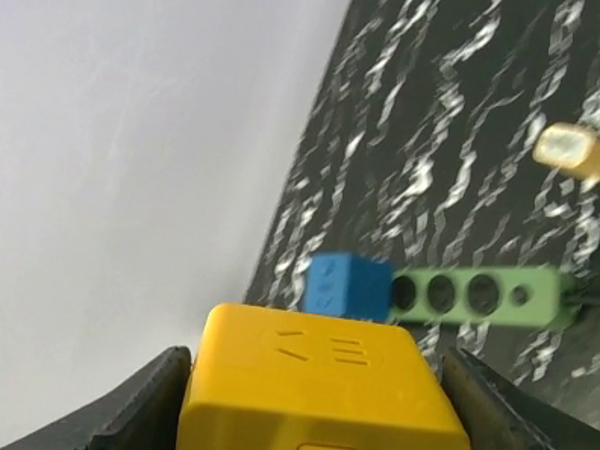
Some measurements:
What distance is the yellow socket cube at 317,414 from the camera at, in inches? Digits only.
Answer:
3.9
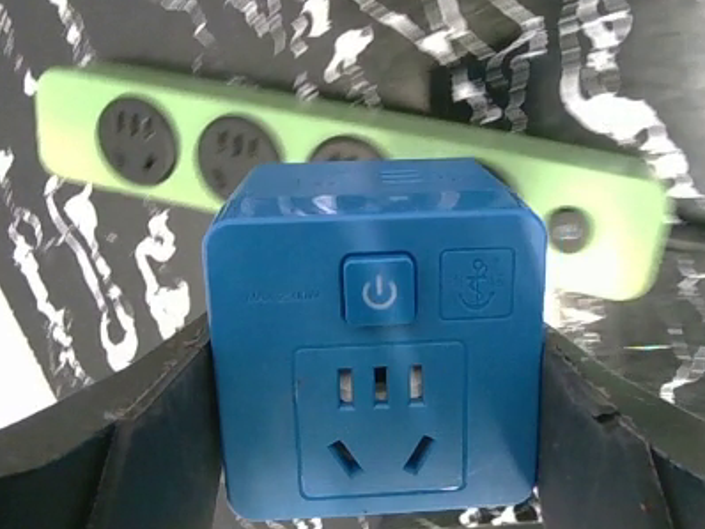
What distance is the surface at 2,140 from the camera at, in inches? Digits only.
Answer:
13.3
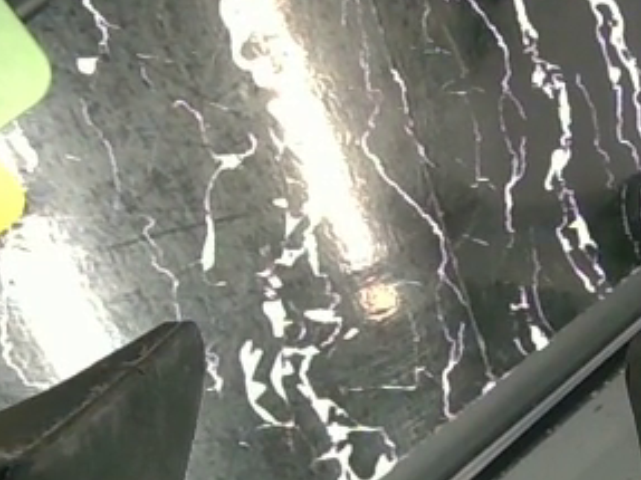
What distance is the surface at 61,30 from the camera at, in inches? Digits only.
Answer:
11.0
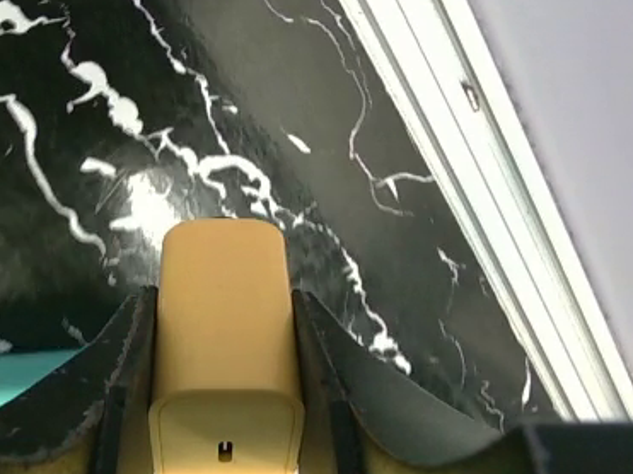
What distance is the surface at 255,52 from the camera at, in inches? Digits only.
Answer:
8.5
